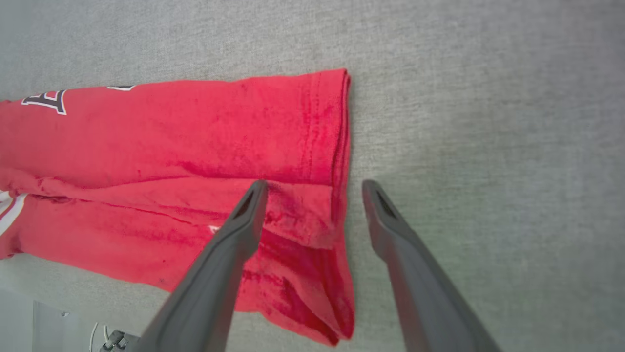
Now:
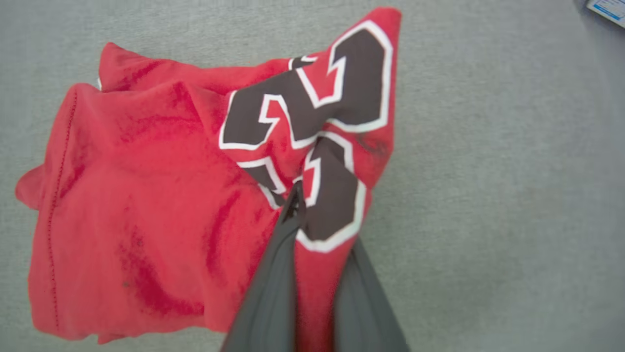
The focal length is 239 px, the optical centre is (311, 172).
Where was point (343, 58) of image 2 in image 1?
moved
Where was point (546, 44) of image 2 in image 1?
out of view
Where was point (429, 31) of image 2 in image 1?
out of view
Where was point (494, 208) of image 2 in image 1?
out of view
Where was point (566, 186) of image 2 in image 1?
out of view
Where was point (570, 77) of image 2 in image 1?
out of view
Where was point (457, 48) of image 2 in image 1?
out of view
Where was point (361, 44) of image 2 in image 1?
moved
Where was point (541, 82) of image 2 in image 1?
out of view
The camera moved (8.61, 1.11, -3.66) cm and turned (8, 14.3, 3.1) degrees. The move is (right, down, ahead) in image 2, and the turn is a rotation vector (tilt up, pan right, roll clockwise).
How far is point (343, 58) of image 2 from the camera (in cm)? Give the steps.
Match in image 1: it moved, so can't triangulate
Depth by eye ≈ 7.3 cm
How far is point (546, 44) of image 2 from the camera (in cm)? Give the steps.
Match in image 1: out of view, so can't triangulate
Depth by eye ≈ 17.0 cm
